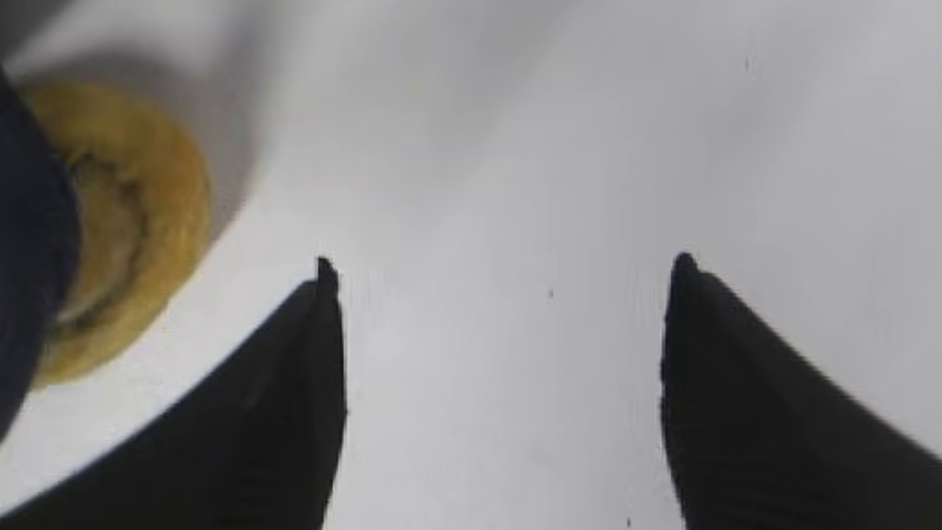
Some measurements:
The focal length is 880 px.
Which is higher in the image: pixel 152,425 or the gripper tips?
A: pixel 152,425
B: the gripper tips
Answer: B
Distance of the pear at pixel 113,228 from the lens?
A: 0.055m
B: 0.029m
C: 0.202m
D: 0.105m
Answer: C
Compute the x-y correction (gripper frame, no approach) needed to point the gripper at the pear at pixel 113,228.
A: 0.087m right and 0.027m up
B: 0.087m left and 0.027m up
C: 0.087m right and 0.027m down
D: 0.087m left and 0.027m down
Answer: D
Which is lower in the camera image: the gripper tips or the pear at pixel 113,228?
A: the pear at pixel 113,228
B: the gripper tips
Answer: B
